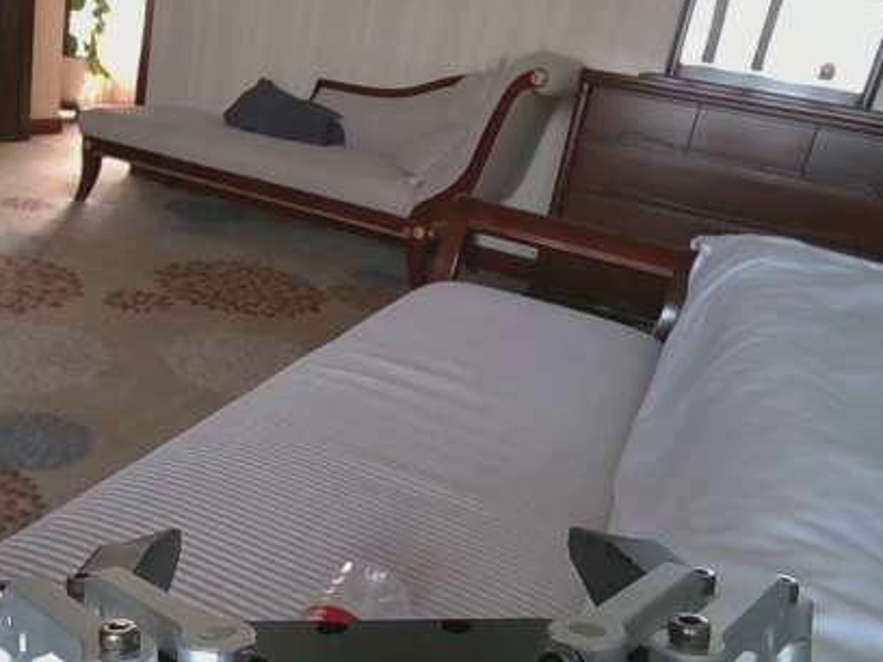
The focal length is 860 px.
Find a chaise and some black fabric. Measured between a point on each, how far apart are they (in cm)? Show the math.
Chaise: at (444, 139), depth ≈ 303.0 cm
Black fabric: at (267, 111), depth ≈ 350.2 cm
Difference in the image plane ≈ 70.4 cm
Depth difference = 350.2 - 303.0 = 47.2 cm
Distance = √(difference in the image plane² + depth difference²) = √(70.4² + 47.2²) = 84.8 cm
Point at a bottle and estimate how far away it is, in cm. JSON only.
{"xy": [362, 589], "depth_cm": 56.4}
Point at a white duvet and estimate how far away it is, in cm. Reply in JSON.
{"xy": [825, 438], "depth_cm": 65.3}
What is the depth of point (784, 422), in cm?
68.4
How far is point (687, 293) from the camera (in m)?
1.498
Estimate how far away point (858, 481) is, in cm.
57.5
